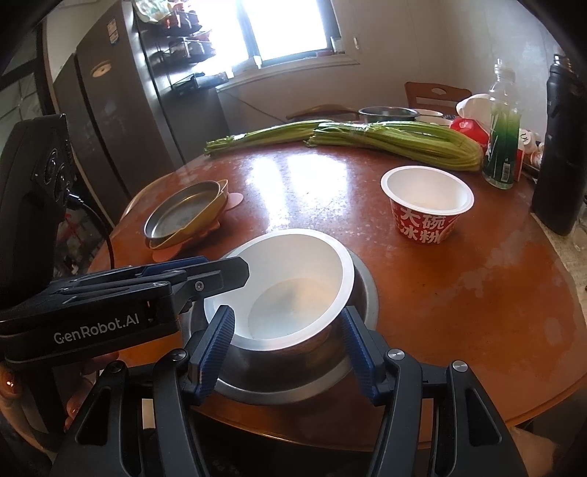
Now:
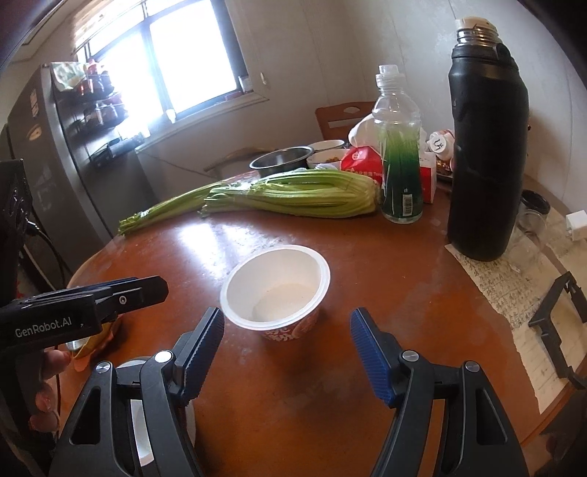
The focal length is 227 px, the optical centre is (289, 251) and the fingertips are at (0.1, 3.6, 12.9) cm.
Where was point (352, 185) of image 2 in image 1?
[464, 143]
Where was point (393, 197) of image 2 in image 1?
[495, 163]
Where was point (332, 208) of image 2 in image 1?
[443, 159]
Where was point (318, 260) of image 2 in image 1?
[460, 182]
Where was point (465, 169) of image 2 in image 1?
[553, 154]
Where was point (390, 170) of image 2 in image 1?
[497, 140]
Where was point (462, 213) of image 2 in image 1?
[546, 189]
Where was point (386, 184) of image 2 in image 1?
[492, 151]
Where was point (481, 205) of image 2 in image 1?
[561, 184]
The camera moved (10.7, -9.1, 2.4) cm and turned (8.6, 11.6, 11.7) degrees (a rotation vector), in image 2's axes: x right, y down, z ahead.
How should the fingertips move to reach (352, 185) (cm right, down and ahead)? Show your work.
In image 1: (464, 143)
Lens distortion: too large to triangulate
Estimated depth ≈ 33.0 cm
Right of the camera ≈ 9.6 cm
Down from the camera ≈ -10.2 cm
Offset = (right, down, depth) - fingertips = (9.6, -10.2, 33.0) - (0.1, 3.6, 12.9) = (9.5, -13.8, 20.1) cm
Is that point where the fingertips would close? no
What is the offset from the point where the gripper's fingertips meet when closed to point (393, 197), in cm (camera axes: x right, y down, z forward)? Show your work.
In image 1: (495, 163)
Lens distortion: too large to triangulate
Estimated depth ≈ 29.9 cm
Right of the camera ≈ 15.1 cm
Down from the camera ≈ -7.8 cm
Offset = (right, down, depth) - fingertips = (15.1, -7.8, 29.9) - (0.1, 3.6, 12.9) = (15.0, -11.4, 17.0) cm
Is that point where the fingertips would close? no
